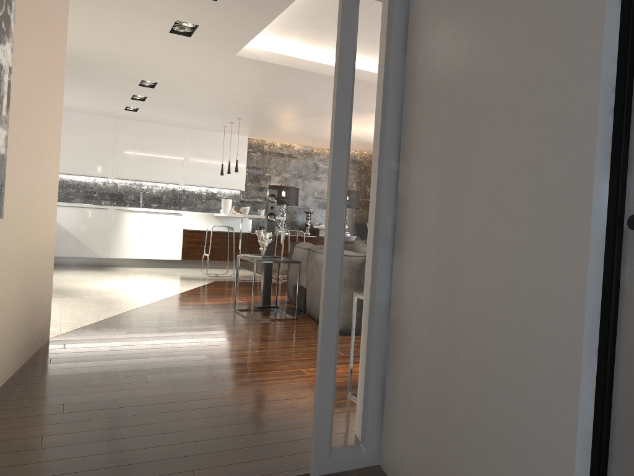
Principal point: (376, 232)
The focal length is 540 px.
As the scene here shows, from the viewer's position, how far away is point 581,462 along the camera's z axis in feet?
3.60

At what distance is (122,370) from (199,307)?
239cm

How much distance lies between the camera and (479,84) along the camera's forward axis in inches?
61.0

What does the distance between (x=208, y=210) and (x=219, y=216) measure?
0.69 metres

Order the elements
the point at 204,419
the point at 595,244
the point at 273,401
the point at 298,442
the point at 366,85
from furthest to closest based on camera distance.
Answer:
the point at 273,401 → the point at 204,419 → the point at 298,442 → the point at 366,85 → the point at 595,244

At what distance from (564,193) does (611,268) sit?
7.4 inches

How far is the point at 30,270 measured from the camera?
3.21m

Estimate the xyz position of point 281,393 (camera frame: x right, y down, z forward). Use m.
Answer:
(-0.52, 0.87, 2.94)

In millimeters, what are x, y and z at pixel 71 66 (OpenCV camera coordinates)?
(-3388, -1847, 6046)

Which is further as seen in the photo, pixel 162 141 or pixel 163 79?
pixel 162 141

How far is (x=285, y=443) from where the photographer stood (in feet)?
7.48

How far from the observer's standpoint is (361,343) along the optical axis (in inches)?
82.3

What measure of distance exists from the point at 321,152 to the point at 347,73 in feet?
31.5

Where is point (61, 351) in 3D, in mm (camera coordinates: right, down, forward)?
(-2040, 766, 3522)

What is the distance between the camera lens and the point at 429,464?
5.61ft

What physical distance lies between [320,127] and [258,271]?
273 cm

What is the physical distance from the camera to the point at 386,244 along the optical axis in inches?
83.1

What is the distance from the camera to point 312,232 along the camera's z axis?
11.5 metres

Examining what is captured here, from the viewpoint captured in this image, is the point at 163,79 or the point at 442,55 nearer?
the point at 442,55

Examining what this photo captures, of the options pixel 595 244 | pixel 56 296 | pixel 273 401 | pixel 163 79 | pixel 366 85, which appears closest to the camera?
pixel 595 244

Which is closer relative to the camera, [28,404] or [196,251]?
[28,404]

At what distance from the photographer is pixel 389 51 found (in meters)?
2.09

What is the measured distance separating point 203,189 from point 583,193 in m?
9.92
